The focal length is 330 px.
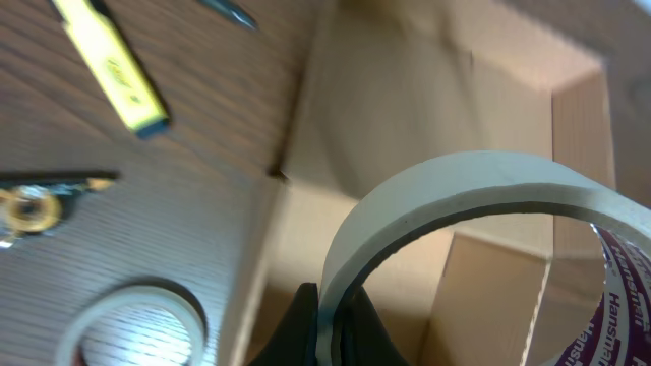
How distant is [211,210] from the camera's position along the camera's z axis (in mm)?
252

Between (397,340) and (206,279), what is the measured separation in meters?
0.18

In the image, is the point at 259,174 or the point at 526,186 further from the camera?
the point at 259,174

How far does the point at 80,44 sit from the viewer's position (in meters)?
0.21

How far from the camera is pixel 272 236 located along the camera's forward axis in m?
0.27

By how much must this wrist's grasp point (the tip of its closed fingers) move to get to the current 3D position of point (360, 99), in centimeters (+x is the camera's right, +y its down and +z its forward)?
(2.0, -8.3, 9.7)

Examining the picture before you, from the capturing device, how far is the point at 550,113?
25.6cm

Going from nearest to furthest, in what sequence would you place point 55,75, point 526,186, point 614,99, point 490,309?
point 526,186
point 55,75
point 490,309
point 614,99

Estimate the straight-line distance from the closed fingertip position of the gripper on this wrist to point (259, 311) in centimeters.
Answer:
19.2

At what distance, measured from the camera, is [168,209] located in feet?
0.80

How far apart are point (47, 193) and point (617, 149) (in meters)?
0.54

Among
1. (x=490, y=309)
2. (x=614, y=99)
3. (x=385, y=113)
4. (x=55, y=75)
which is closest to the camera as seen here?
(x=385, y=113)

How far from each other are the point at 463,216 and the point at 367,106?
5.40 inches

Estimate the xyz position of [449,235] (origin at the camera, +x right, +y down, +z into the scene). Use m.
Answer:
(0.115, 0.049, 0.314)

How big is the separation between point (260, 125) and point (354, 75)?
9.6 centimetres

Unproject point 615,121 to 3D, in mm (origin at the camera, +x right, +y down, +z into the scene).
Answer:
(325, -70, 369)

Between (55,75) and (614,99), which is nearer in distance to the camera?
(55,75)

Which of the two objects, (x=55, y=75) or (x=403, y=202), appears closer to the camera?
(x=403, y=202)

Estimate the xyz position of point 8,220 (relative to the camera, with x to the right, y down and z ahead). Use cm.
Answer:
(-20.2, 2.3, 20.7)

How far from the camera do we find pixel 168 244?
245 millimetres

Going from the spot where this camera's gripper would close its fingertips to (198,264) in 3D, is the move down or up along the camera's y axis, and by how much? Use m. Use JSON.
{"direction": "down", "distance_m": 0.028}

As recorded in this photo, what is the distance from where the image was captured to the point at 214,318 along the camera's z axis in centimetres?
25.8

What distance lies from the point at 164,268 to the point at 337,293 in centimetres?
21.3

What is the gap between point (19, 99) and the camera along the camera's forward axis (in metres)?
0.21

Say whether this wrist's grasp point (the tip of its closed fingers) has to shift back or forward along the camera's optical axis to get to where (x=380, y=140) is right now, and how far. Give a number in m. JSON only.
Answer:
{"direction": "forward", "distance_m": 0.098}

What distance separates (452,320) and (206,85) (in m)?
0.28

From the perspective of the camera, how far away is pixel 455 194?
0.217 ft
